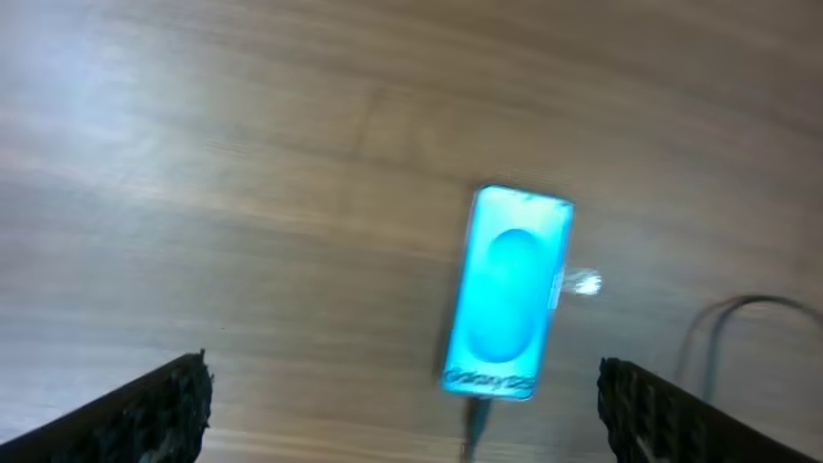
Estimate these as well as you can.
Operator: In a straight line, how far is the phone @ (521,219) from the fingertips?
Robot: 8.2 inches
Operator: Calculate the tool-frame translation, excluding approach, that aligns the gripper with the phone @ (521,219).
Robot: 2.9 inches right, then 1.8 inches down
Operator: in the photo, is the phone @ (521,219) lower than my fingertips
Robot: no
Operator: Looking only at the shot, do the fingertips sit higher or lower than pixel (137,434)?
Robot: higher
